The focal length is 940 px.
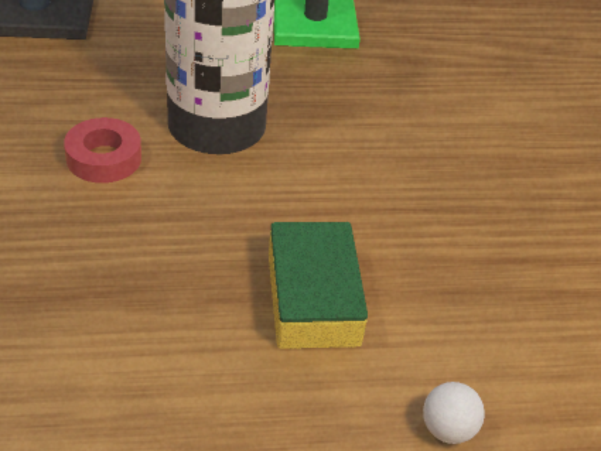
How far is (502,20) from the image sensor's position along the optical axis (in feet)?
3.301

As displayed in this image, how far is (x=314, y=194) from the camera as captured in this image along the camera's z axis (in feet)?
2.576

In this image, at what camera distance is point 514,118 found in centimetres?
88.3

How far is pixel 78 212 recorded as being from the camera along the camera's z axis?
747 mm

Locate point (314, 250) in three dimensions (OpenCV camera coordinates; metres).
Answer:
(0.010, 0.019, 0.688)

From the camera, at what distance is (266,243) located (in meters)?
0.739

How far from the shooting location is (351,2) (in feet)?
3.213

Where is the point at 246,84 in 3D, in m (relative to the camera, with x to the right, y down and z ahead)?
(-0.044, -0.116, 0.769)

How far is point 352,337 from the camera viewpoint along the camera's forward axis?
662 mm

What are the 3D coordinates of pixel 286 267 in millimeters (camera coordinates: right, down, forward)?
(-10, 31, 673)

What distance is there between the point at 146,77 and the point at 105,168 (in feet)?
0.499

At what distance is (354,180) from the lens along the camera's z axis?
80.2 cm

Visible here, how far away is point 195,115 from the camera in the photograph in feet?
2.577
